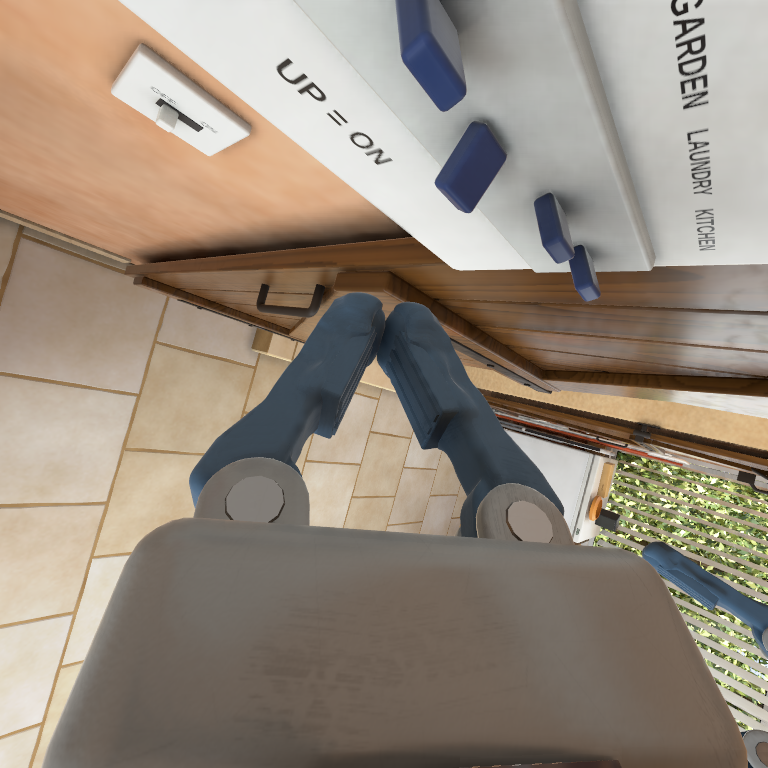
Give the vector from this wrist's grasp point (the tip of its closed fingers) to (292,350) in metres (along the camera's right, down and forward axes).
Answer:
(-0.373, -0.119, 1.459)

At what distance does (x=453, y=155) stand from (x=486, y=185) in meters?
0.016

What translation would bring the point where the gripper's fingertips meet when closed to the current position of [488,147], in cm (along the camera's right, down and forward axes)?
(3.5, -5.9, 0.5)

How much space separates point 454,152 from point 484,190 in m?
0.017

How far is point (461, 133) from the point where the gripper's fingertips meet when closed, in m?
0.074

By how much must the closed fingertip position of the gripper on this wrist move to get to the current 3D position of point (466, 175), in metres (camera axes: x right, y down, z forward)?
(0.029, -0.051, 0.007)

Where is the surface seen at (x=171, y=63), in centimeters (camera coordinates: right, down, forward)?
(-15.1, -22.8, 27.4)

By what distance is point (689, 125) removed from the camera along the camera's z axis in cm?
11.4

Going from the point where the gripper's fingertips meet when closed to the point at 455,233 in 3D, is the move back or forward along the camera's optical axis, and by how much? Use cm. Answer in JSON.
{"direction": "forward", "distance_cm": 10.2}

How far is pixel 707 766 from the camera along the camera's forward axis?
0.041 meters

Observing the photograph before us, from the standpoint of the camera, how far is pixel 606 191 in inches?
5.57

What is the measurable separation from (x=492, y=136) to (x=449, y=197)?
0.022m

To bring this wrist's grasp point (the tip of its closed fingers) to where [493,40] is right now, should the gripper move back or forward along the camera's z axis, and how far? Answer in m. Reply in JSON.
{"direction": "back", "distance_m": 0.024}

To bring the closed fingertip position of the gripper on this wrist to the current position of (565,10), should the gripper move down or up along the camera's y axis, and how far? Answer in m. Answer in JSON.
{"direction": "up", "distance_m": 0.066}

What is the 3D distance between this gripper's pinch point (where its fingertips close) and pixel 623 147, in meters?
0.101

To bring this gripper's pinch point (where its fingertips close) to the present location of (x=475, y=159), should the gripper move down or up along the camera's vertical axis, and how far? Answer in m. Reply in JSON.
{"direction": "up", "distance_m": 0.055}

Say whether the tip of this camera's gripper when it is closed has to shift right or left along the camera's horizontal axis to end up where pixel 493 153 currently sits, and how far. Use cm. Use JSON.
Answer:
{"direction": "right", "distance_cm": 3.8}

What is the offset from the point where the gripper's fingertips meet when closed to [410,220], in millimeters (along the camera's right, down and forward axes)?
(16, -76, 101)

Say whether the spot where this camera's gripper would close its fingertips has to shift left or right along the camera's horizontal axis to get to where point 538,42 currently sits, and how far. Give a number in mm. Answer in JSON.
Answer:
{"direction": "right", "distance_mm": 39}

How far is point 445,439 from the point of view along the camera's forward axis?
0.097 m
